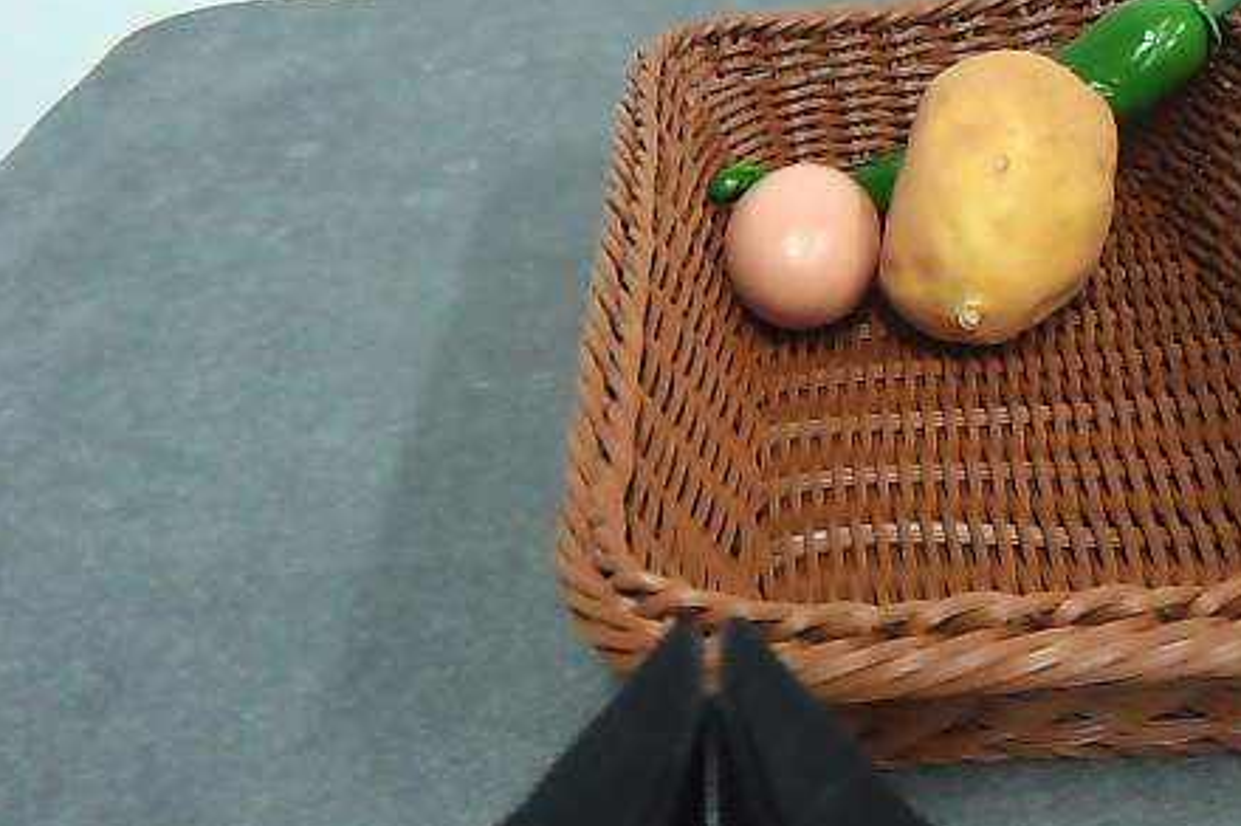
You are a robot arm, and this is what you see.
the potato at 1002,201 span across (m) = 0.05
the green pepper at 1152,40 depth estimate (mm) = 388
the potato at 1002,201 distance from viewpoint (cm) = 31
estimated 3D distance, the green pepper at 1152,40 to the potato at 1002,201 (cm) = 12
